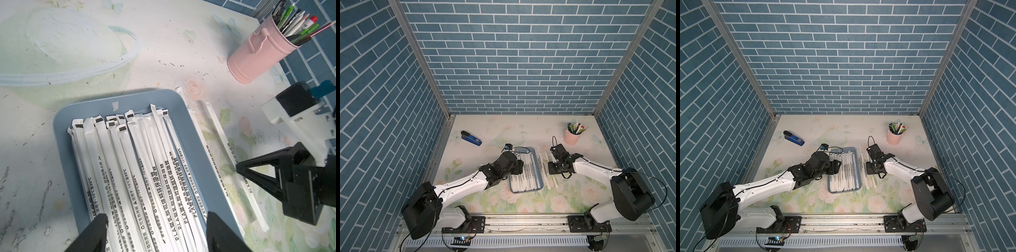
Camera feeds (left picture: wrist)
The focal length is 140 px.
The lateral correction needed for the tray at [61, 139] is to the left.
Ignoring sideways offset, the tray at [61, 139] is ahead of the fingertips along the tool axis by 8.6 cm.
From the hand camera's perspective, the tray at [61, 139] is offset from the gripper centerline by 0.7 cm up.
